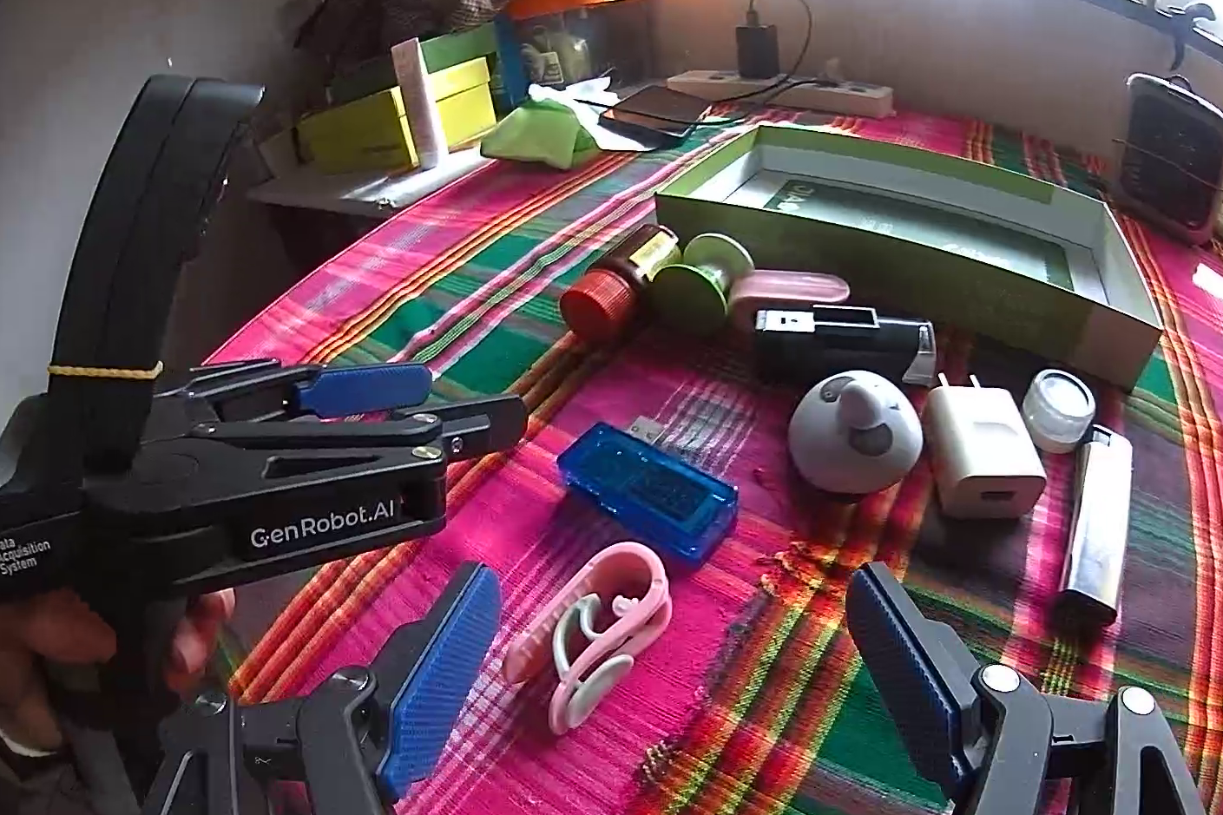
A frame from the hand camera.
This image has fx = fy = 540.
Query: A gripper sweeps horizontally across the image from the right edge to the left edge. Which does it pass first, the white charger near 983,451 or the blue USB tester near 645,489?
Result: the white charger
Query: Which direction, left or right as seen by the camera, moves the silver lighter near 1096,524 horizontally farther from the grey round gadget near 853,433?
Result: right
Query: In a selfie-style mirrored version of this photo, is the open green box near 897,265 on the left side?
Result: yes
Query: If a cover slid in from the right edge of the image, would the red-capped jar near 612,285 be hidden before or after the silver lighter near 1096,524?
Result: after
